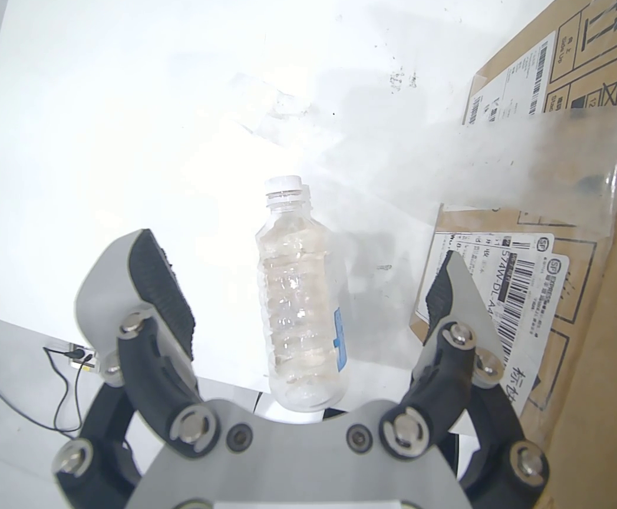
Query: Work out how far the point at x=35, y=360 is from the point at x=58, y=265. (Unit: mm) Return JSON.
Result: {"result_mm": 1038}
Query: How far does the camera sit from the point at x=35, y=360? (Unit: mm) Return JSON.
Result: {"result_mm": 932}
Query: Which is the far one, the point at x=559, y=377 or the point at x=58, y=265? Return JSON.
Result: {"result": "point at x=58, y=265"}
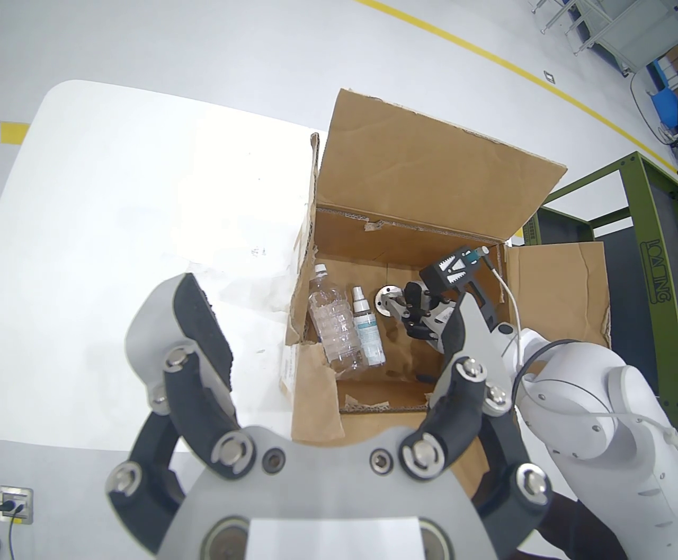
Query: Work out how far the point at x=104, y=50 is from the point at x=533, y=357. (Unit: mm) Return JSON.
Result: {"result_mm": 1853}
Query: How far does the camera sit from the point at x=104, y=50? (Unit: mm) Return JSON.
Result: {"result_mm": 1012}
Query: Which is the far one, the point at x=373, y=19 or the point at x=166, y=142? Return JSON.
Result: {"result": "point at x=373, y=19"}
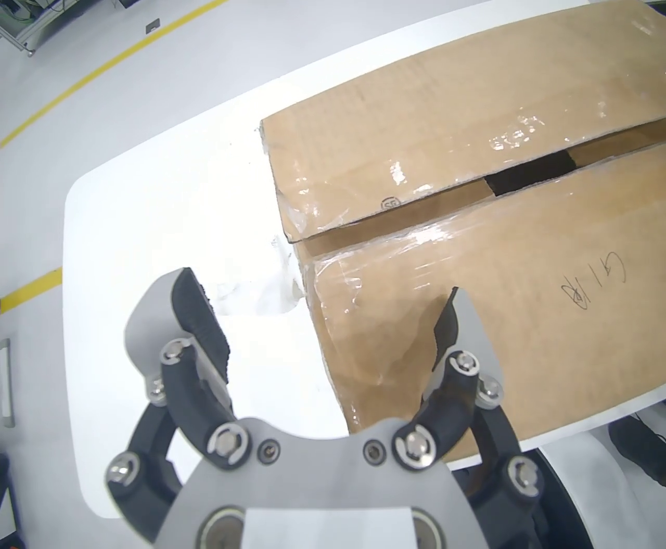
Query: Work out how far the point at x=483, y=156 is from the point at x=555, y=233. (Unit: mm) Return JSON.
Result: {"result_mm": 56}
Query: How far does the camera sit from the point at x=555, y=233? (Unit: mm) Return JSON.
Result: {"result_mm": 123}
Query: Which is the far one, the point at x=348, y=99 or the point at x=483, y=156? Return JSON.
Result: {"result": "point at x=348, y=99"}
